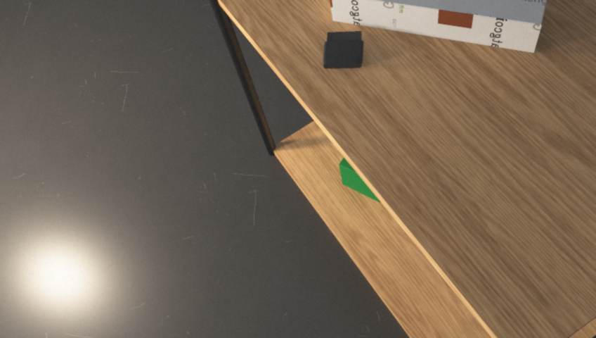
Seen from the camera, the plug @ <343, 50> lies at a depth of 552 mm.
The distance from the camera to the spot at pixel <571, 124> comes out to 488 mm.
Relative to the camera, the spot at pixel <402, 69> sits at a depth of 541 mm.
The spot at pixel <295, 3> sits 601 mm from the camera.
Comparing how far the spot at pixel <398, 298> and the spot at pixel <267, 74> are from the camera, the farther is the spot at pixel <267, 74>.
